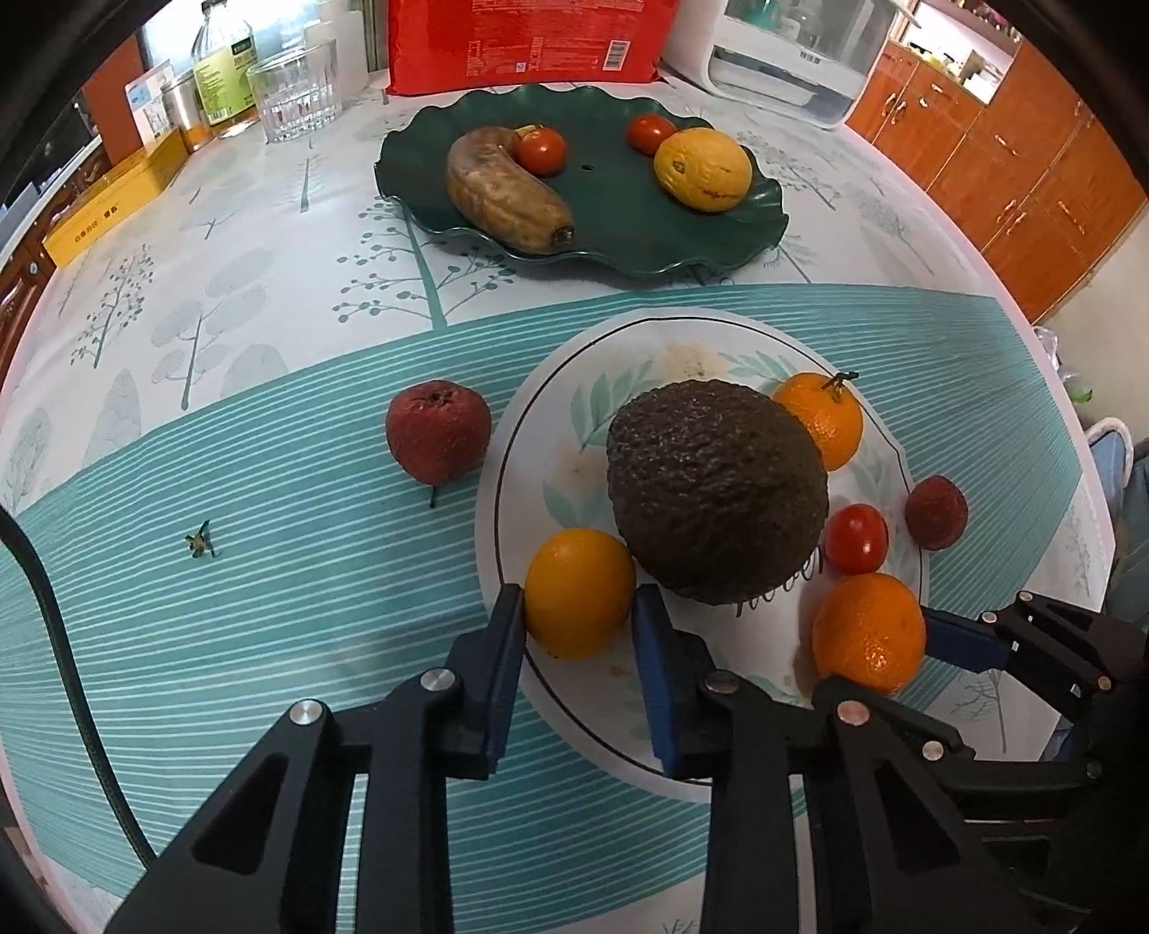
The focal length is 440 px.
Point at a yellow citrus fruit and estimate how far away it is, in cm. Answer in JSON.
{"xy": [702, 168], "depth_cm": 18.3}
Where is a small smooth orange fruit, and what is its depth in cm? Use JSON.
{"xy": [578, 602], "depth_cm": 10.8}
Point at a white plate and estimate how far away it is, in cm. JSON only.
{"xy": [553, 446], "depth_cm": 15.5}
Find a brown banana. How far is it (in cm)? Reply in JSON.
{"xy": [502, 187], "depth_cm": 14.3}
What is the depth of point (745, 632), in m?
0.139
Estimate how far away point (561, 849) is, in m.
0.106
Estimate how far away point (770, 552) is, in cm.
9.8
